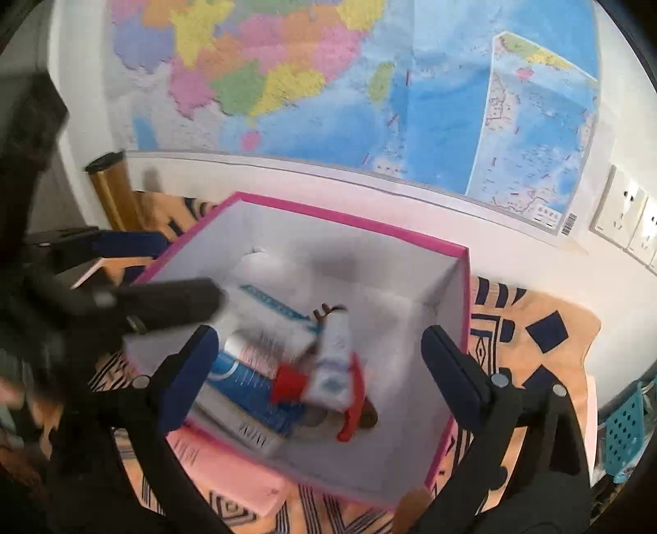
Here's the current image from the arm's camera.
Depth comparison of the wooden post at x=111, y=193 and the point at x=397, y=338: the farther is the wooden post at x=111, y=193.
From the viewpoint of this photo, the point at x=134, y=166 is 49.1 centimetres away.
Measured from the camera, the closer of the point at x=126, y=125 and the point at x=338, y=73 is the point at x=338, y=73.
Seen from the camera, the point at x=325, y=243 lies at a depth of 31.0 centimetres.
As the crow flies, the point at x=325, y=243 to the wooden post at x=111, y=193 is 39.4 centimetres.
